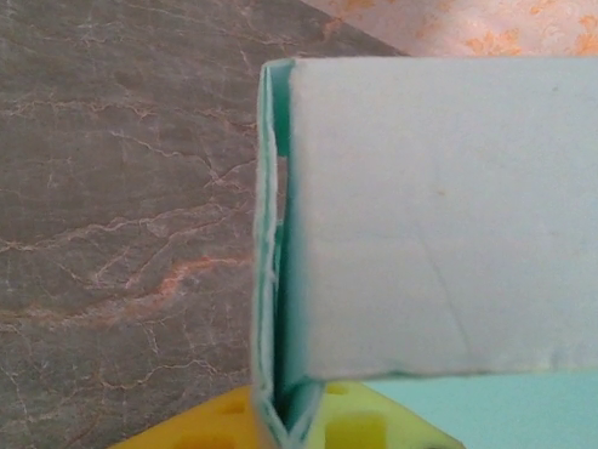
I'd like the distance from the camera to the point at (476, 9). 407 millimeters
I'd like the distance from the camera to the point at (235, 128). 278 millimeters
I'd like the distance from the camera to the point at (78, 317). 182 millimeters
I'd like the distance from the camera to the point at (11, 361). 163 millimeters
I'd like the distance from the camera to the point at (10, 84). 217 millimeters
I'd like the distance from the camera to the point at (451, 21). 415 millimeters
